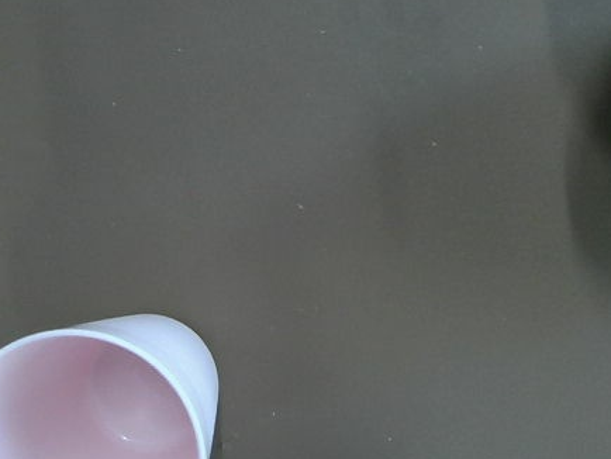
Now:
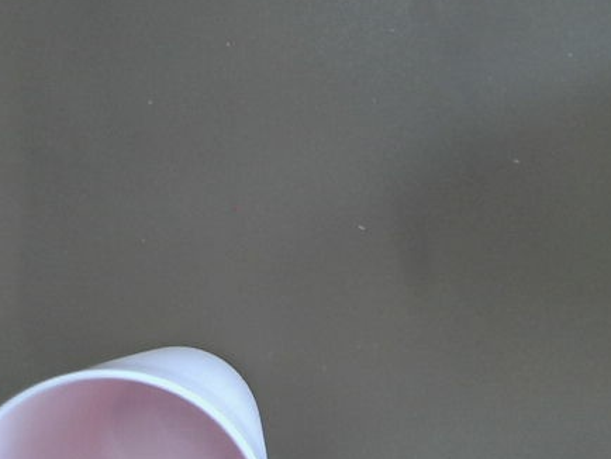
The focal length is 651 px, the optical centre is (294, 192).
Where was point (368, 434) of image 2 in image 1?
[312, 383]
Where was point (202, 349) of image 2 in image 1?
[166, 316]
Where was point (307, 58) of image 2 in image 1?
[249, 59]
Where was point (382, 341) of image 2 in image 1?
[322, 304]
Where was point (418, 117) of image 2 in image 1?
[348, 108]
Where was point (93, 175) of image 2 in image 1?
[68, 168]
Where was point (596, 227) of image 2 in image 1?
[505, 199]
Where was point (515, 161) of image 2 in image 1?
[434, 144]
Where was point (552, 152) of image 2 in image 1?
[466, 135]
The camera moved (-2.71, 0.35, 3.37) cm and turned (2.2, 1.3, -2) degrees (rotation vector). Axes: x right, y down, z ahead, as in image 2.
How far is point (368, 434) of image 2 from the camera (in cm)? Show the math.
Same point in image 1: (312, 383)
Lens distortion: small
Without the rotation = (312, 383) rotated by (-2.2, -1.3, 2) degrees = (290, 411)
Disparity in x = 290 - 368 = -78 px
Pixels from centre = 290 - 294 = -4 px
Depth = (focal length * move right - pixels from centre * move ahead) / disparity = (651 * (-2.71) - (-4) * 3.37) / (-78) = (-1764.21 - (-13.48)) / (-78) = -1750.73 / (-78) = 22.4 cm
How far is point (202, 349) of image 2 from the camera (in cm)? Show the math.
Same point in image 1: (166, 316)
Lens distortion: small
Without the rotation = (166, 316) rotated by (-2.2, -1.3, 2) degrees = (145, 338)
Disparity in x = 145 - 202 = -57 px
Pixels from centre = 145 - 294 = -149 px
Depth = (focal length * move right - pixels from centre * move ahead) / disparity = (651 * (-2.71) - (-149) * 3.37) / (-57) = (-1764.21 - (-502.13)) / (-57) = -1262.08 / (-57) = 22.1 cm
